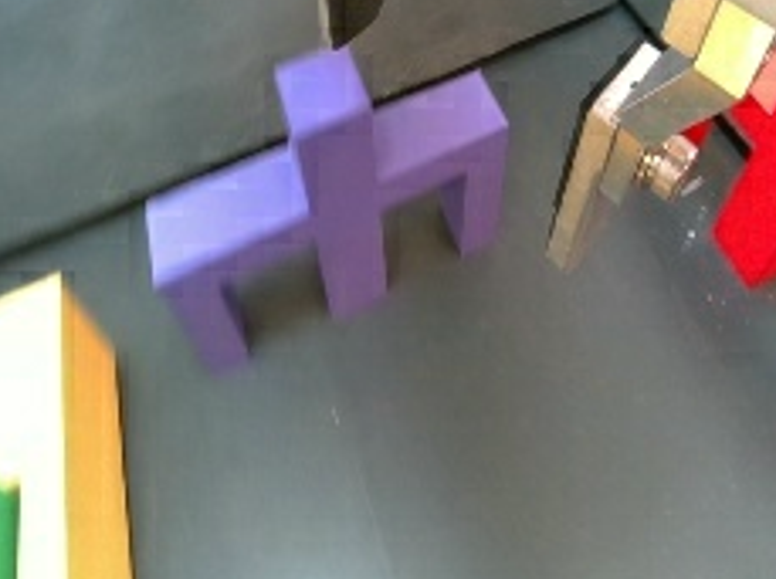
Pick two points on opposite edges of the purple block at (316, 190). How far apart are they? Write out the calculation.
True span ≈ 15.5 cm
Opposite edges: (154, 275), (494, 99)
Span in the image = √((494 - 154)² + (275 - 99)²) = 383 px
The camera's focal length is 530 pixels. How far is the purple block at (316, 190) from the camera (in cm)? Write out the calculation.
Distance = focal length · true span / span in the image = 530 · 15.5 / 383 = 21.4 cm
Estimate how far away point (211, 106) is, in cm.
30.5
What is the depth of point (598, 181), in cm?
11.8
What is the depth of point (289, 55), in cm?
31.5
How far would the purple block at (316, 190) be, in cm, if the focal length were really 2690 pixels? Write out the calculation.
Distance = focal length · true span / span in the image = 2690 · 15.5 / 383 = 108.9 cm
